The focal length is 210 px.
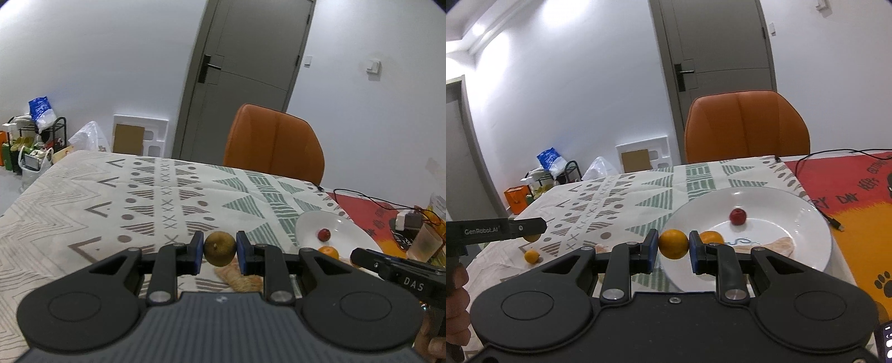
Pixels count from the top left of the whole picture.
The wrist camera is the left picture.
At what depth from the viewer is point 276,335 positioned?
4.2 cm

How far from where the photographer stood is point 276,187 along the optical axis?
0.506 metres

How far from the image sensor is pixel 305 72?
141.7 centimetres

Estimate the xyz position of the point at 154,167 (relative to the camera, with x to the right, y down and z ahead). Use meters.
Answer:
(-0.147, -0.043, 0.440)

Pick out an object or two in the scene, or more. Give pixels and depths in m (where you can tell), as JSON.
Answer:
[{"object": "brownish-green round fruit", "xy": [219, 248], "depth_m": 0.127}, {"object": "red fruit", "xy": [324, 234], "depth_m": 0.338}, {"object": "white plate", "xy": [310, 223], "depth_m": 0.349}, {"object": "cup", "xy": [423, 243]}, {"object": "orange", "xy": [329, 253]}]

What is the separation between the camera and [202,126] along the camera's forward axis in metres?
1.645

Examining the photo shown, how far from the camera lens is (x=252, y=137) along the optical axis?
74.4 centimetres

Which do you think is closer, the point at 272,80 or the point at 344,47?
the point at 344,47

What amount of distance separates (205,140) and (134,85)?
751mm

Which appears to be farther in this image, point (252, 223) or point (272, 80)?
point (272, 80)

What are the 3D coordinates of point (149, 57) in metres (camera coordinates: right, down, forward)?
(-0.542, -0.974, 1.285)

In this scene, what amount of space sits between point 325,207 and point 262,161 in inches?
15.18

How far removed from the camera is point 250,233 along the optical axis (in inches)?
12.68

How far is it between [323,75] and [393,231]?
121.9cm

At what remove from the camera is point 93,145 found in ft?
4.215

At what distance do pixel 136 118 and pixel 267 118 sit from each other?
1.128 metres

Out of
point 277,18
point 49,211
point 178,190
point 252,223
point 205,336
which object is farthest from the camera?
point 277,18

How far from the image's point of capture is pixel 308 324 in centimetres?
4.5
